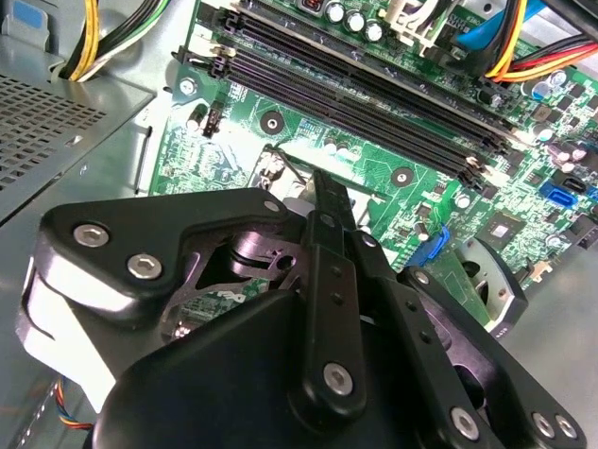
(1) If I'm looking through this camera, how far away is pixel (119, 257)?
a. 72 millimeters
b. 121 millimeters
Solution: a. 72 millimeters
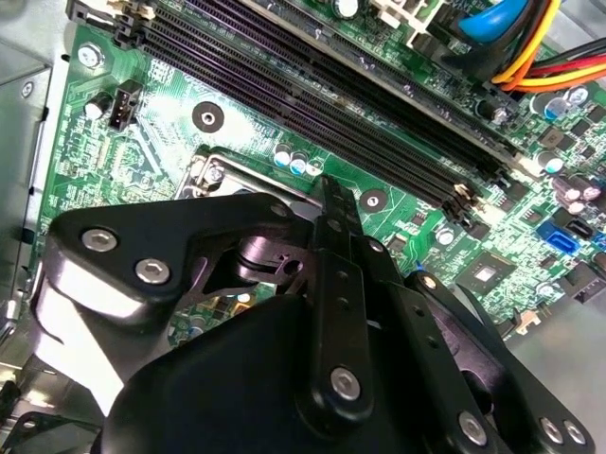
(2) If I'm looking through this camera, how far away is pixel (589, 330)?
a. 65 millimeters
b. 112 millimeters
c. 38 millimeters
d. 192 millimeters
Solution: d. 192 millimeters
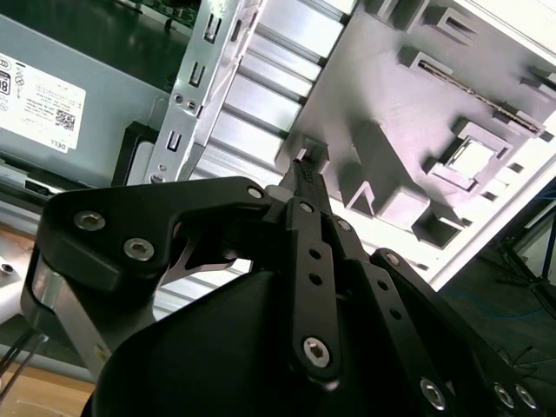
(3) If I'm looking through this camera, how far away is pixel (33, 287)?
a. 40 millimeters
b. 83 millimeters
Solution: b. 83 millimeters
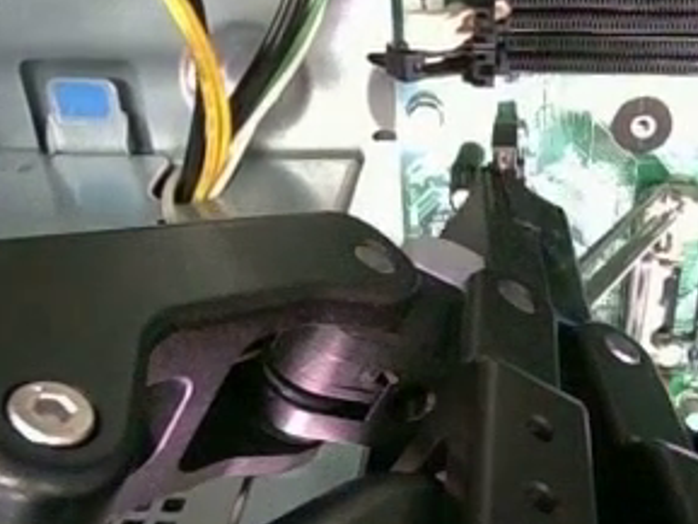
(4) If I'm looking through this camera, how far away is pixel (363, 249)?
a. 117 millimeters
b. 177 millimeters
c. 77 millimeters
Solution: a. 117 millimeters
